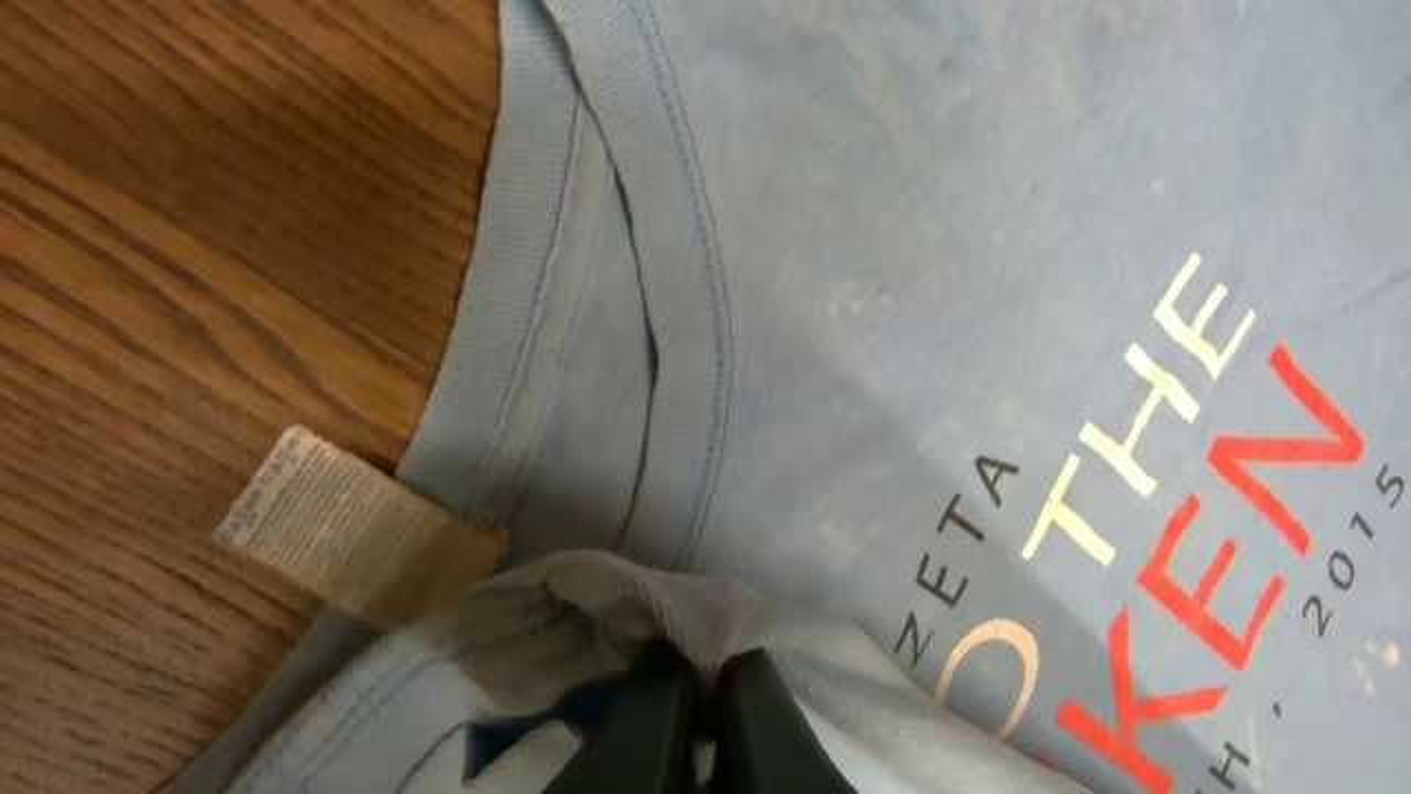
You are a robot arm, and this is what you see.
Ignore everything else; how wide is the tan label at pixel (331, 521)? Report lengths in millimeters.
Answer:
27 mm.
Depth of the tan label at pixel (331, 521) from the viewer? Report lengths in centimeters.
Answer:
14.1 cm.
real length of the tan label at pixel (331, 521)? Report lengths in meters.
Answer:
0.045 m.
